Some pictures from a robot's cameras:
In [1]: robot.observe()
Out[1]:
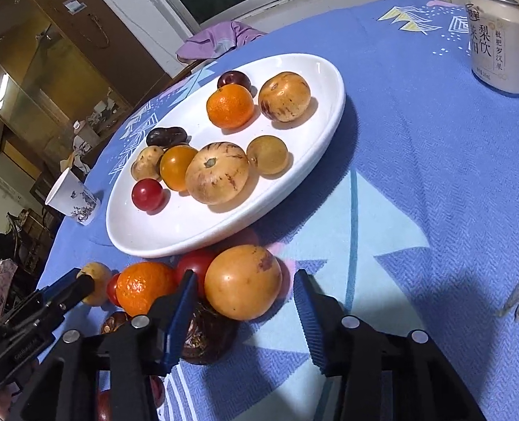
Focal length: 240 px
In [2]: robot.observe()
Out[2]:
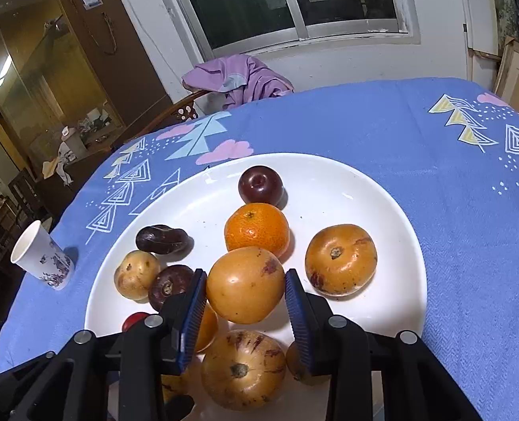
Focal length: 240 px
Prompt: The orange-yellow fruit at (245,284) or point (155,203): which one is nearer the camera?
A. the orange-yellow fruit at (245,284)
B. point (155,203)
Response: A.

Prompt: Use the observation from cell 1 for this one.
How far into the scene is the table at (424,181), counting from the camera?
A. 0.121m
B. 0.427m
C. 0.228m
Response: A.

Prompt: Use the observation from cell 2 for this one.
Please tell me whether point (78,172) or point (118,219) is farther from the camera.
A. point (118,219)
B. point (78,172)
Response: B.

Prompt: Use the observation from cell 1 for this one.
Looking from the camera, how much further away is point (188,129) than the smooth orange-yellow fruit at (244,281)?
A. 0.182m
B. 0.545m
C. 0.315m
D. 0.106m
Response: A.

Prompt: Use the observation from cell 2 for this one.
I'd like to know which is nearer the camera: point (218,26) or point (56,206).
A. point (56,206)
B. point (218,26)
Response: B.

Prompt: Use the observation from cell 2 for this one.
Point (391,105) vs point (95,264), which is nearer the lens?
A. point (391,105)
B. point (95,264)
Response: B.

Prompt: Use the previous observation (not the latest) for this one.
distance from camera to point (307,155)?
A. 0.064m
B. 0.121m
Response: B.

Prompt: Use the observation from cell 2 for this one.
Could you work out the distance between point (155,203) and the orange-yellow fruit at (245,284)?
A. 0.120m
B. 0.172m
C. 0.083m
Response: B.

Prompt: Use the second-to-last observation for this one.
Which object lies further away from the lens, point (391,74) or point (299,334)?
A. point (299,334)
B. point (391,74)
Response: B.

